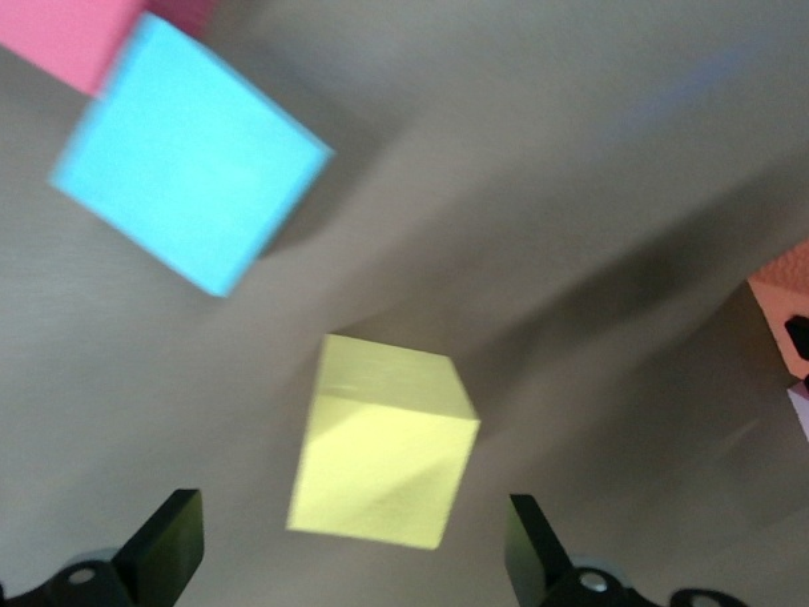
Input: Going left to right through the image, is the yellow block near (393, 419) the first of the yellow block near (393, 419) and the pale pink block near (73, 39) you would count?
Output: no
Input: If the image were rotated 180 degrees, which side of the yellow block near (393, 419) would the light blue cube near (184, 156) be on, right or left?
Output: right
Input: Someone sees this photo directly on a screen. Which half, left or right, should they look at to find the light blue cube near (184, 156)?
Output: left
